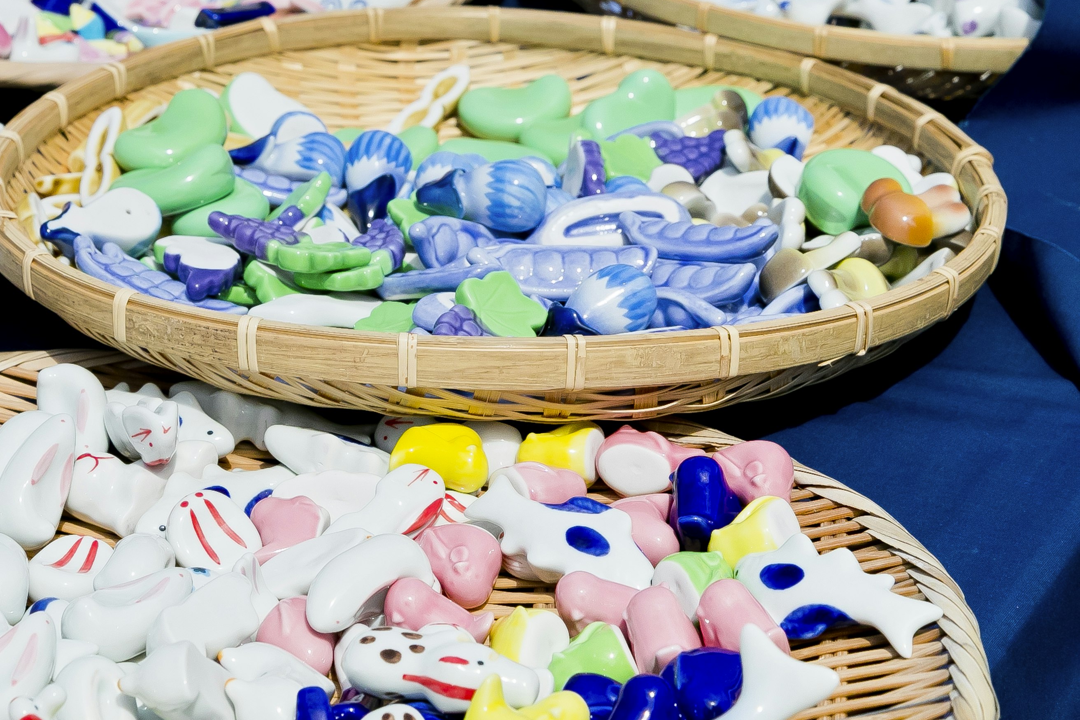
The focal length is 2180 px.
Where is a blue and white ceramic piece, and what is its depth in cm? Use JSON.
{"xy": [138, 276], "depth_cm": 68.2}
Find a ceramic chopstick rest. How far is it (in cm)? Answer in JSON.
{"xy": [831, 593], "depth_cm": 58.0}
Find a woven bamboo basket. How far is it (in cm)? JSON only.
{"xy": [483, 364], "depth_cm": 60.9}
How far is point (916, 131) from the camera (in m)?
0.749
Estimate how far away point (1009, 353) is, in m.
0.705
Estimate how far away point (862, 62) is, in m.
0.796
